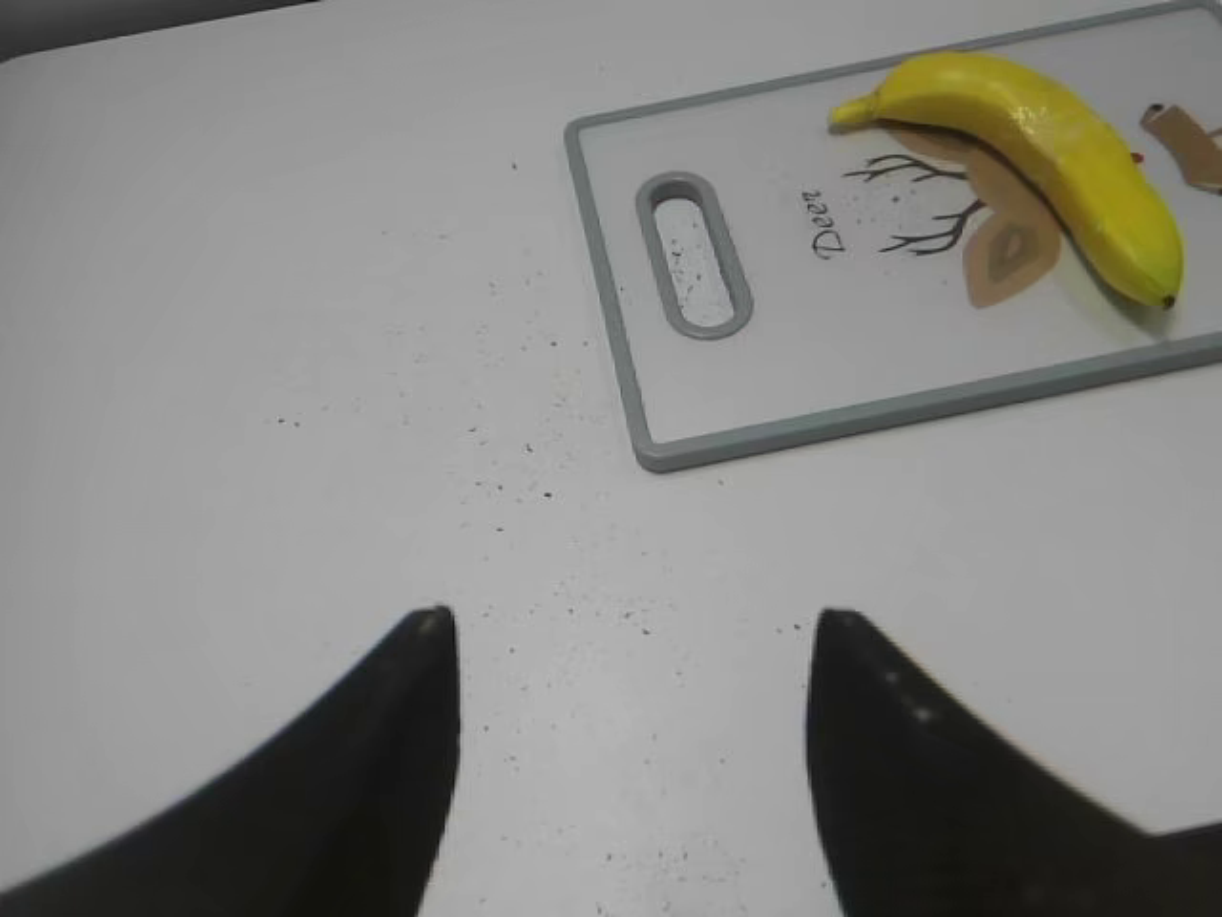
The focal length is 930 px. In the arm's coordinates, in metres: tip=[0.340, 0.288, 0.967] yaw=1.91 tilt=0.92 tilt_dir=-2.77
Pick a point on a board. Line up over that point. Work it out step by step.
Board: at (640, 409)
Spot straight below the gripper: (653, 894)
Error right in the image ≈ -0.003 m
Error up in the image ≈ 0.186 m
Image right, in the arm's axes = (cos(yaw), sin(yaw)) = (cos(1.91), sin(1.91)) = (-0.333, 0.943)
Image up, in the arm's axes = (-sin(yaw), cos(yaw)) = (-0.943, -0.333)
Move = error right · image right + error up · image up = -0.003 · (-0.333, 0.943) + 0.186 · (-0.943, -0.333) = (-0.174, -0.065) m
Goal = tip + move = (0.340, 0.288) + (-0.174, -0.065) = (0.166, 0.223) m
Distance to move = √((-0.174)² + (-0.065)²) = 0.186 m
Lined up to begin with (within 0.02 m)? 0.186 ≥ 0.02, so no
